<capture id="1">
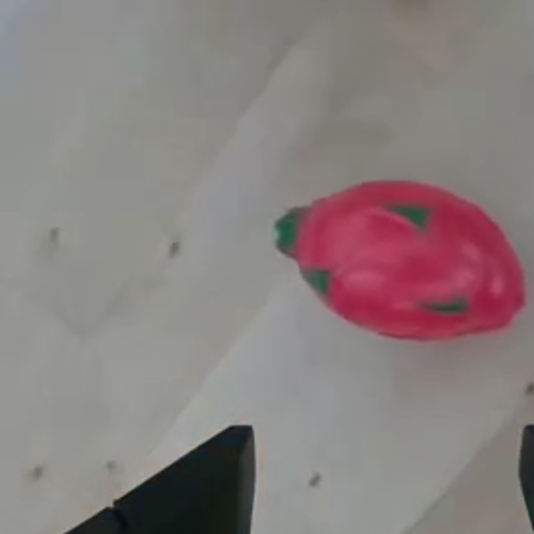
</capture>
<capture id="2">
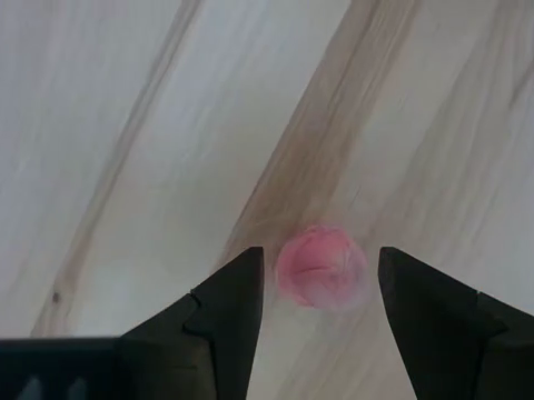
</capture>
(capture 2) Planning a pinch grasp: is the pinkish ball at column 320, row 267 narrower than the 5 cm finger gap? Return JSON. {"answer": true}
